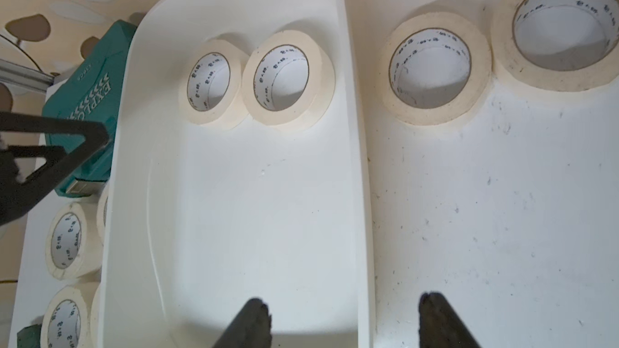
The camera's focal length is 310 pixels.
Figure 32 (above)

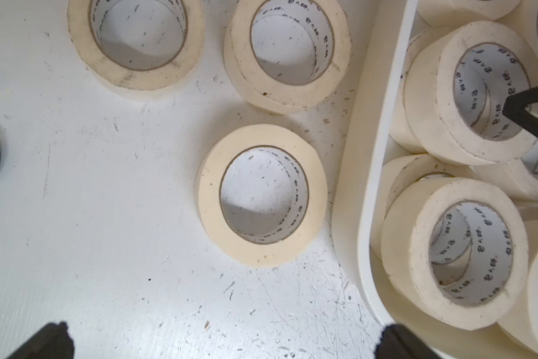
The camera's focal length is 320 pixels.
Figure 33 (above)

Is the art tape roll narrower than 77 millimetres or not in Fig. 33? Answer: No.
